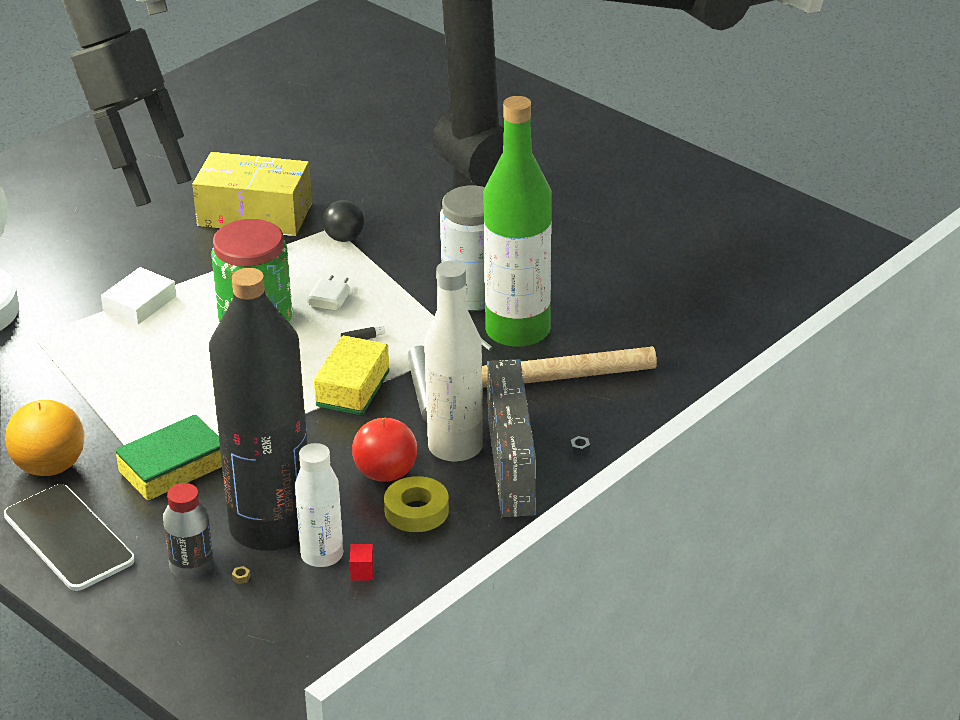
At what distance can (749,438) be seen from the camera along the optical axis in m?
2.12

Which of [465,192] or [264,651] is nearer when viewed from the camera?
[264,651]

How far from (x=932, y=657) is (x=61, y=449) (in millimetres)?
1214

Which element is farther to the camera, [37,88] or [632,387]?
[37,88]

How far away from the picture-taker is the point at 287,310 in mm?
2464

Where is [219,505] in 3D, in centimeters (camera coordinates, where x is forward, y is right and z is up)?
(222.7, -27.4, -15.3)

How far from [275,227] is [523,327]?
30.8 cm

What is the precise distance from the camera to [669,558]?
82.78 inches

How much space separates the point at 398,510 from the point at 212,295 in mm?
477

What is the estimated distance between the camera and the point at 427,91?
291.8cm

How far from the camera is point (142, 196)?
83.65 inches

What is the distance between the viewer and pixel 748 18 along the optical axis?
476.4cm

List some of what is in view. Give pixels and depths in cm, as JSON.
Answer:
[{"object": "ball", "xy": [343, 221], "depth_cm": 258.4}, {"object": "nut", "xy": [580, 445], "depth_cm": 229.8}]

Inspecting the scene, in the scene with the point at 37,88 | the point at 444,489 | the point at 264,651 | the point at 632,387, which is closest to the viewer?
the point at 264,651

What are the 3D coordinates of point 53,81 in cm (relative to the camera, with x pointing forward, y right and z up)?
(457.5, -92.2, 60.2)

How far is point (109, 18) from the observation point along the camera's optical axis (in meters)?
2.10

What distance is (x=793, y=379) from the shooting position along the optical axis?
7.036ft

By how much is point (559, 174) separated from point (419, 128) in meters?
0.22
